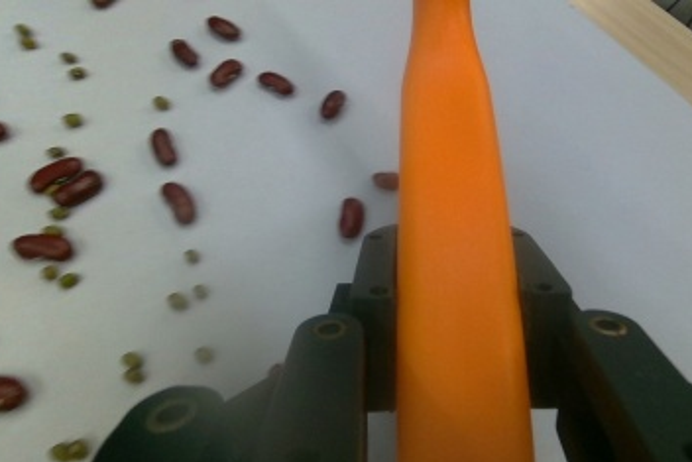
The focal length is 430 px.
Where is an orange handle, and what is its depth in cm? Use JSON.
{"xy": [462, 382], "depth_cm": 6.9}
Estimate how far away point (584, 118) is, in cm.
20.0
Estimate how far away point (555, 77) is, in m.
0.211
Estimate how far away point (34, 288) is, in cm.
12.7
